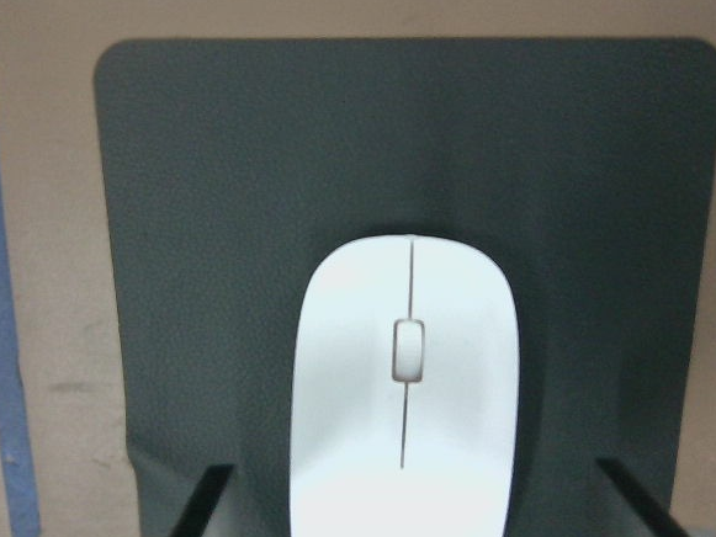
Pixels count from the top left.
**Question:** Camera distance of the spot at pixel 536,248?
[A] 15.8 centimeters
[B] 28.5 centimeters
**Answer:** [A] 15.8 centimeters

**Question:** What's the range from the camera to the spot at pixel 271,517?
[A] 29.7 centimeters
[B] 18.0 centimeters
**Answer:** [B] 18.0 centimeters

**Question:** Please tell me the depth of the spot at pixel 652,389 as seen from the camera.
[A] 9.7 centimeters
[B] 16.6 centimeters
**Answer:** [B] 16.6 centimeters

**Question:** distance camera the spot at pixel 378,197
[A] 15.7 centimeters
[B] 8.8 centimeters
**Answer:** [A] 15.7 centimeters

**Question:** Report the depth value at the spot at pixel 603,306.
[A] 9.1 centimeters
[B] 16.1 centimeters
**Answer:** [B] 16.1 centimeters

